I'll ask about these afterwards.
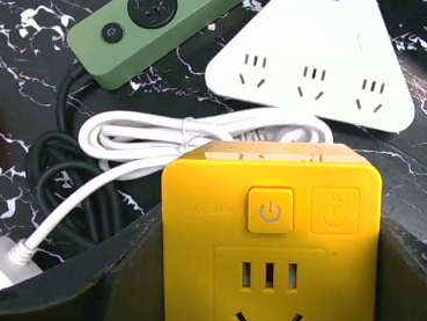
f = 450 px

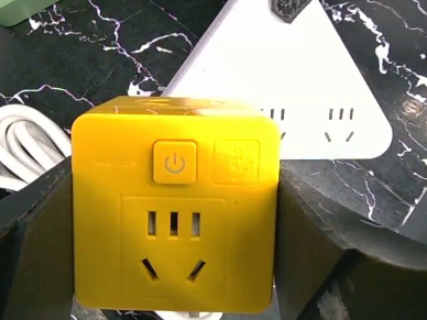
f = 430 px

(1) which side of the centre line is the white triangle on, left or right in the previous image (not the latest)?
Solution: right
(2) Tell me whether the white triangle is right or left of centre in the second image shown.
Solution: right
